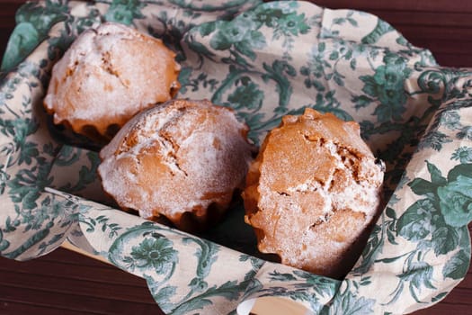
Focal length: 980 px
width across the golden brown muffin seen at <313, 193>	80 mm.
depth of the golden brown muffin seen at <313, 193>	482 mm.
